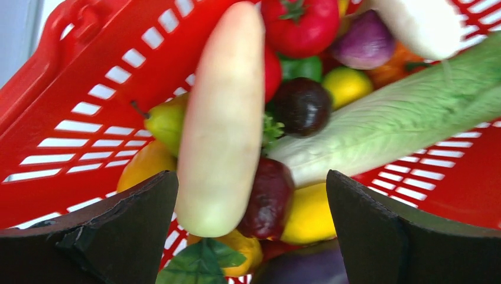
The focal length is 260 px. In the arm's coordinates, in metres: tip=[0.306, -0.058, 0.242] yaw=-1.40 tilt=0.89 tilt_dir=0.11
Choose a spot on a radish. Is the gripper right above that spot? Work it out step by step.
Radish: at (221, 118)
Spot straight below the gripper: (247, 168)
Error right in the image ≈ -0.021 m
Error up in the image ≈ 0.039 m
Image right, in the arm's axes = (cos(yaw), sin(yaw)) = (cos(-1.40), sin(-1.40)) = (0.170, -0.985)
Image up, in the arm's axes = (-sin(yaw), cos(yaw)) = (0.985, 0.170)
Move = error right * image right + error up * image up = -0.021 * (0.170, -0.985) + 0.039 * (0.985, 0.170) = (0.035, 0.027) m
New position = tip + move = (0.306, -0.058) + (0.035, 0.027) = (0.341, -0.031) m
Length of the move = sqrt(0.035^2 + 0.027^2) = 0.044 m
Lined up (within 0.02 m)? 0.044 >= 0.02, so no
